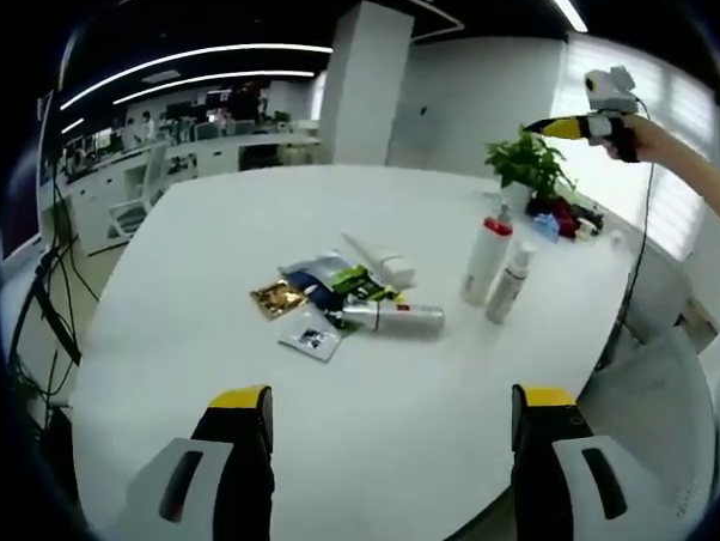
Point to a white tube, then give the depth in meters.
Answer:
(379, 262), 0.393 meters

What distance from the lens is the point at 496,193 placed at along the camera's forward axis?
1168 millimetres

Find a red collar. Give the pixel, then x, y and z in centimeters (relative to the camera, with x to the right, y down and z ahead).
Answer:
(496, 226), at (17.8, -5.9, 29.5)

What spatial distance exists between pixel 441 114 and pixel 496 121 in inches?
30.17

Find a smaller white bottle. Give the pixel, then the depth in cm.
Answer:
(508, 284), 28.9 cm

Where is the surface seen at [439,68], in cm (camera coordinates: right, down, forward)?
(92.3, -259.2, 234.7)

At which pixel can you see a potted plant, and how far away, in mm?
[526, 163], 810 mm

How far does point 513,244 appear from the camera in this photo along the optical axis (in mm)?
581

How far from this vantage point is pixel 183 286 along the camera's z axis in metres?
0.317

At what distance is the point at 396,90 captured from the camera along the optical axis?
2.370 m

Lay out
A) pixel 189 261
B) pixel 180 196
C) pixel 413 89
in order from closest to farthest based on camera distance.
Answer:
pixel 189 261, pixel 180 196, pixel 413 89

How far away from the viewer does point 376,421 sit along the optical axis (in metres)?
0.199

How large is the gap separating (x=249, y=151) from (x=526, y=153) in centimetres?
314.0

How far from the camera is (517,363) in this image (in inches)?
10.29

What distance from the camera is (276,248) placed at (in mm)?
429

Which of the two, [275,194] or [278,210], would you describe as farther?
[275,194]

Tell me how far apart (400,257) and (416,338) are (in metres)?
0.137

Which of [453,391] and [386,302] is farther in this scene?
[386,302]

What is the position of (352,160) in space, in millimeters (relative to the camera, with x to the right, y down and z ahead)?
(-110, -1274, 2764)

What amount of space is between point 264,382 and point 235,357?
48 millimetres

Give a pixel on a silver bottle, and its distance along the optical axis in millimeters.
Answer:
[391,317], 282 millimeters

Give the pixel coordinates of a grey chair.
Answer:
(659,391)

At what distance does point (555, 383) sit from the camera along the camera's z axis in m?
0.229
